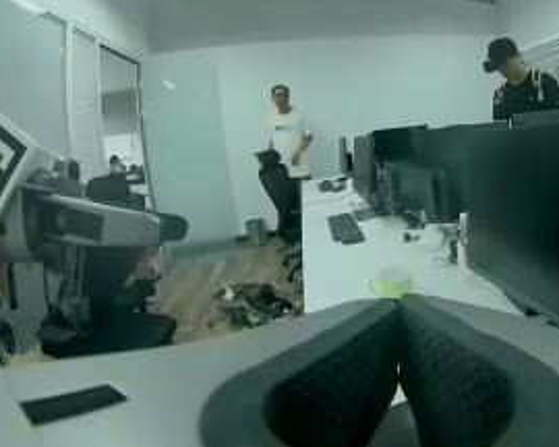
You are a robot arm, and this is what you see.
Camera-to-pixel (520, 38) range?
9.5 ft

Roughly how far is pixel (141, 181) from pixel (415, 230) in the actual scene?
11.0 ft

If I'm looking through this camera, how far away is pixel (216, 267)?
11.4 ft

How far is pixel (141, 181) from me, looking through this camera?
12.4 ft

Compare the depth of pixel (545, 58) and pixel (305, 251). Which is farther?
Pixel (545, 58)

